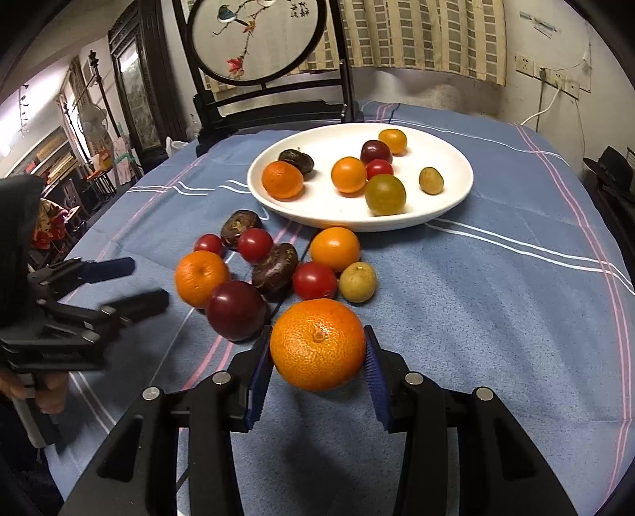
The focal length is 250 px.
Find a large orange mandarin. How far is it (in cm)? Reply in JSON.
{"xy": [318, 343], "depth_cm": 9.4}
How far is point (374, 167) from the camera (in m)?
0.23
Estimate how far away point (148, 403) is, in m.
0.06
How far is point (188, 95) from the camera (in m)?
1.15
